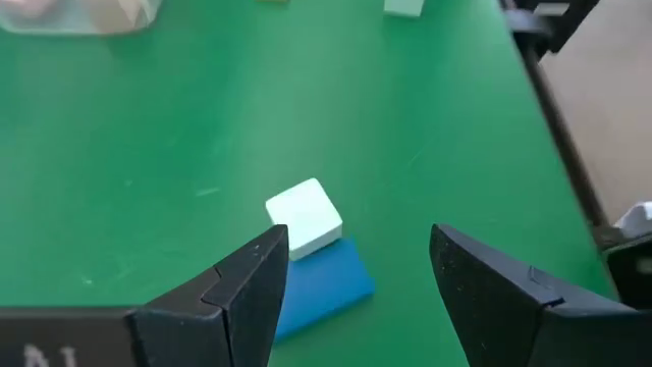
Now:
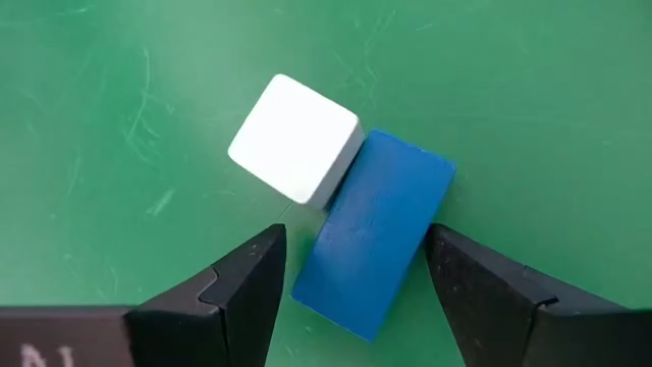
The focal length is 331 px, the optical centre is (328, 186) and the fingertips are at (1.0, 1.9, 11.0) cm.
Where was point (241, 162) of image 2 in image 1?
[269, 212]
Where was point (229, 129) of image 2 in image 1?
[271, 192]
